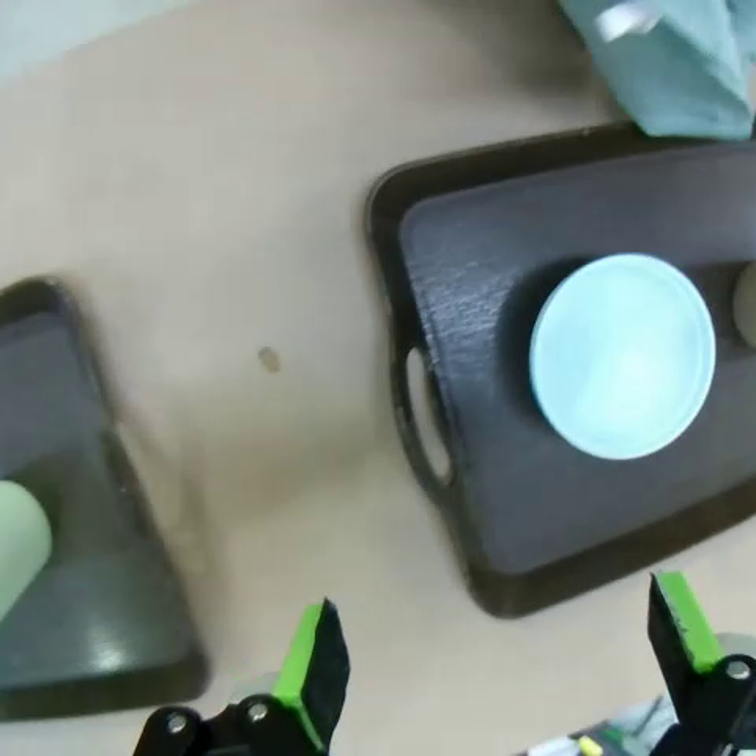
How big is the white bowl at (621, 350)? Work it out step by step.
Actual size ≈ 12.4 cm
Edge pixels: (622, 255), (622, 459)
Apparent size = 459 - 255 = 204 px
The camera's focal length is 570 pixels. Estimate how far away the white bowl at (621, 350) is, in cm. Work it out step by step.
Depth = focal length · actual size / apparent size = 570 · 12.4 / 204 = 34.6 cm
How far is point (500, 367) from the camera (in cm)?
36.0
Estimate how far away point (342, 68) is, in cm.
31.1
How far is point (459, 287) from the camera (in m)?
0.347
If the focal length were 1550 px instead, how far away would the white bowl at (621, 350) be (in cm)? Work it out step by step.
Depth = focal length · actual size / apparent size = 1550 · 12.4 / 204 = 94.2 cm
